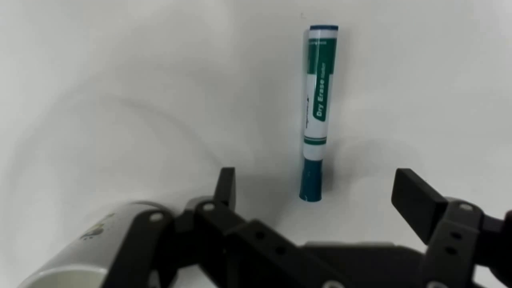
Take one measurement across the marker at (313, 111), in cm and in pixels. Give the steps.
Real size ~ 12.5 cm
Edges: (305, 200), (322, 24)
Apparent size = sqrt((322 - 305)**2 + (200 - 24)**2) = 177 px
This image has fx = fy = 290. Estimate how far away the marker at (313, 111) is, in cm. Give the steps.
Depth = focal length * real size / apparent size = 290 * 12.5 / 177 = 20.5 cm
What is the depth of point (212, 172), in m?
0.23
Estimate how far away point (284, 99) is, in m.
0.21
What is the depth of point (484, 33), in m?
0.20
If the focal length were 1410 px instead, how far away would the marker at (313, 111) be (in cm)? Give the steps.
Depth = focal length * real size / apparent size = 1410 * 12.5 / 177 = 99.6 cm
